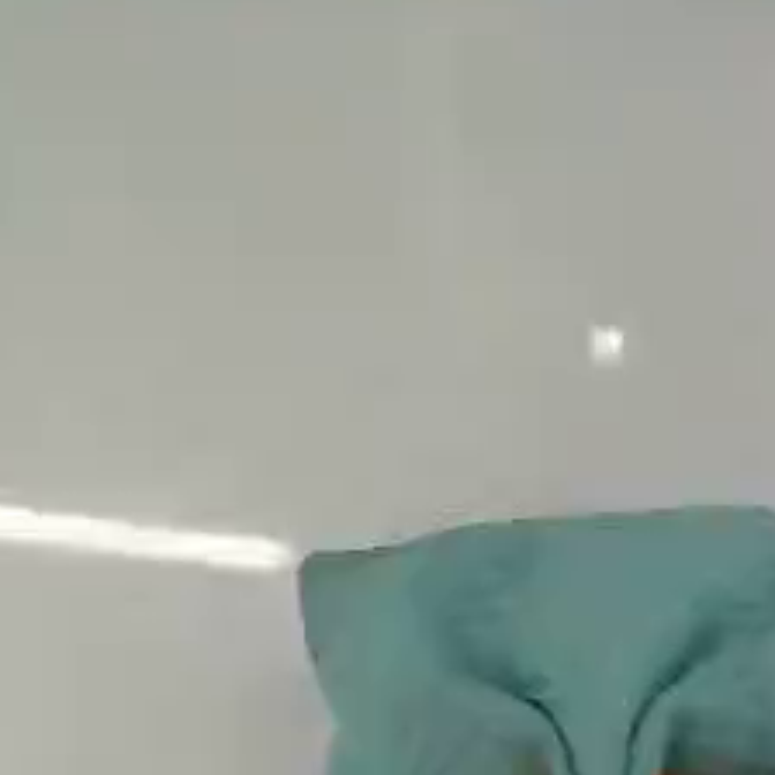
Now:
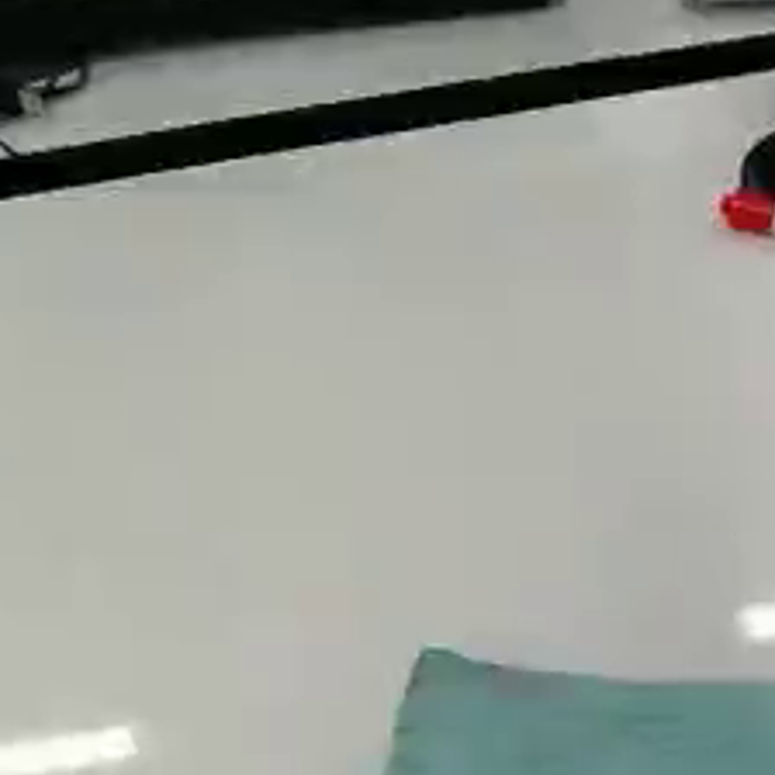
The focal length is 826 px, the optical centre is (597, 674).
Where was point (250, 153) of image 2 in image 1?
out of view
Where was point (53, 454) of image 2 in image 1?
[602, 173]
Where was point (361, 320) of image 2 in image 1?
out of view
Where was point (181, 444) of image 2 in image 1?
[735, 195]
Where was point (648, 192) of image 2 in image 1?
out of view
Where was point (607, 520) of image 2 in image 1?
out of view
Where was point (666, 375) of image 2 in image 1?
out of view
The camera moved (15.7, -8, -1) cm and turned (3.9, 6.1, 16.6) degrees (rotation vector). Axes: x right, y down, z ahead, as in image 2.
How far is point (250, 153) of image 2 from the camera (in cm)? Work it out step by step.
In image 1: out of view, so can't triangulate
Depth by eye ≈ 46.5 cm
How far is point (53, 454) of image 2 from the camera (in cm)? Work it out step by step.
In image 1: (602, 173)
Lens distortion: small
With the camera's turn undone = (602, 173) rotated by (-3.9, -6.1, -16.6) degrees = (384, 271)
Disparity in x = 384 − 53 = 331 px
Pixels from centre = 384 − 597 = -213 px
Depth = (focal length × move right − pixels from centre × move ahead) / disparity = (826 × 15.7 − (-213) × (-1)) / 331 = (12968.2 − 213) / 331 = 12755.2 / 331 = 38.5 cm
